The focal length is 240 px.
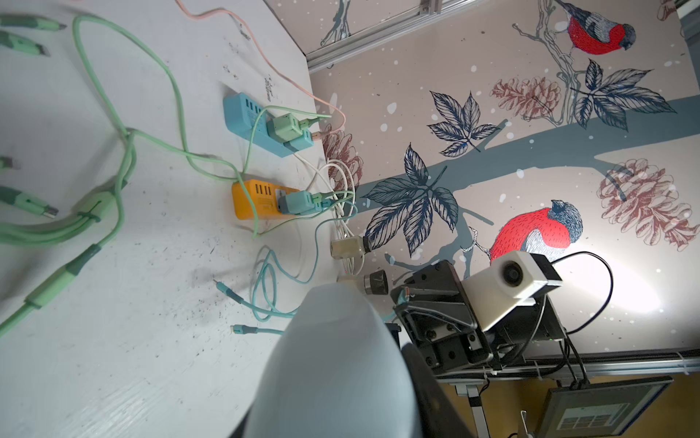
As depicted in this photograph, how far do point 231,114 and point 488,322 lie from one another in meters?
0.41

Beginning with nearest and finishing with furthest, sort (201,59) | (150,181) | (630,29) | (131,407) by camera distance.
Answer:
(131,407) < (150,181) < (201,59) < (630,29)

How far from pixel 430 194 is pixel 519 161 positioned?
250 millimetres

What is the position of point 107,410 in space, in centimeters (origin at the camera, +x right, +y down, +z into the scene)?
(-17.4, 13.3, 17.7)

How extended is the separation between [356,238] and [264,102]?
1.209 feet

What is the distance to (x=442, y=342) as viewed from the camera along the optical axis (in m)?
0.25

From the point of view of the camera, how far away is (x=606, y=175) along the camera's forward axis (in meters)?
0.64

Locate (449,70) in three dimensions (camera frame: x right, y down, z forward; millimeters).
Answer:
(304, -403, 738)

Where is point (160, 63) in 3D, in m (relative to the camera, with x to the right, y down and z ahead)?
(-0.208, -0.157, 0.273)

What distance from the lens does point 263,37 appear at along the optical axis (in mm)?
528

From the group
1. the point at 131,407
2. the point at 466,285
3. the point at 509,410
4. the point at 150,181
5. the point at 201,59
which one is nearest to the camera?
the point at 131,407

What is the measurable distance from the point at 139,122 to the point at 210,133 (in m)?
0.09

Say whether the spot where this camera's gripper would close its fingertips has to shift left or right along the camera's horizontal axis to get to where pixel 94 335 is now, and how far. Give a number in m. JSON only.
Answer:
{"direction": "left", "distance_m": 0.185}

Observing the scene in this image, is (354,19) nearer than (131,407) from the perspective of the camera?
No

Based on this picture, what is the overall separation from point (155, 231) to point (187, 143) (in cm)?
10.8

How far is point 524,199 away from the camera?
690mm

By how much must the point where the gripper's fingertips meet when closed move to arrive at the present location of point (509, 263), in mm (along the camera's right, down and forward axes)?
(148, -8, 132)

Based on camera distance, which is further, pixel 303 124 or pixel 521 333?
pixel 303 124

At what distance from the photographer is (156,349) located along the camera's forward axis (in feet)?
0.71

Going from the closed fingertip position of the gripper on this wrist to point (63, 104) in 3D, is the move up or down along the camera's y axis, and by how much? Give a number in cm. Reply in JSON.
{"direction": "up", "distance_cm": 12.8}

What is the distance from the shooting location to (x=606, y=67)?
630 mm

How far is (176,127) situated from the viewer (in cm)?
27.9

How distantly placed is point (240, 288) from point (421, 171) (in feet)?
2.03

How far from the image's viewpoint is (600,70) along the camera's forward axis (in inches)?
24.94

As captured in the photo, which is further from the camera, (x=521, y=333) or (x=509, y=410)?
(x=509, y=410)

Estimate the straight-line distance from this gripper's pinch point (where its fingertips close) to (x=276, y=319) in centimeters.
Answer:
33.0

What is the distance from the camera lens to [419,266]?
0.78 meters
